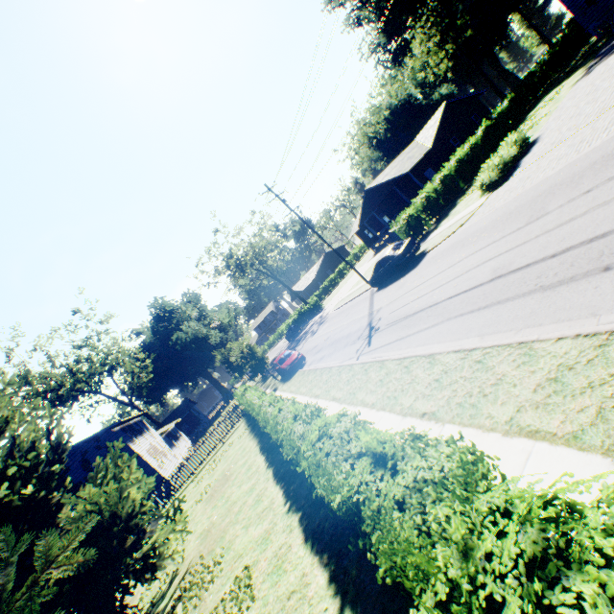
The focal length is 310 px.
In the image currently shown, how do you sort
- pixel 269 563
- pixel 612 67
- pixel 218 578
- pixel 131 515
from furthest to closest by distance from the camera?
pixel 612 67
pixel 131 515
pixel 218 578
pixel 269 563

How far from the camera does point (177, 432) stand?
1793 inches

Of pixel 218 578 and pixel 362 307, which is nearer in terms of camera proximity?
pixel 218 578

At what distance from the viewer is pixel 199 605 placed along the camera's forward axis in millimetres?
8258

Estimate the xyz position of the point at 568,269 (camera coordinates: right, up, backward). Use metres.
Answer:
(5.46, 0.79, -6.41)

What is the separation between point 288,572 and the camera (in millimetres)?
6309

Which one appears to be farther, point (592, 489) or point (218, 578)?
point (218, 578)

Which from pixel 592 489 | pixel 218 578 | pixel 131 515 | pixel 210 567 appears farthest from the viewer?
pixel 131 515

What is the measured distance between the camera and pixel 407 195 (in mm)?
37844

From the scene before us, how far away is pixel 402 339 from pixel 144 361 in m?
67.6

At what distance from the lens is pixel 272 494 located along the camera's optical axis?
388 inches

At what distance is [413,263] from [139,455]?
2896 centimetres

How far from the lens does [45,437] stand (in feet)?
38.7

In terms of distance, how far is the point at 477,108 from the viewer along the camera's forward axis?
3431 cm

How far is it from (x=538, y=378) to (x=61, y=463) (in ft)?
48.6

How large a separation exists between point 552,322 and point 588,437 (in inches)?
106

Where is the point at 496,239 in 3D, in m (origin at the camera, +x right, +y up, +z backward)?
(6.74, 2.40, -10.91)

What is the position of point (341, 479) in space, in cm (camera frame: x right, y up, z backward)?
(44, -222, -396)

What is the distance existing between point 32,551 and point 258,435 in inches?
397

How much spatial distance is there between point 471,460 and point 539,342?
4.08m

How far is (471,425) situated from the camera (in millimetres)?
5160

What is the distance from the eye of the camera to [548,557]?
2227 millimetres
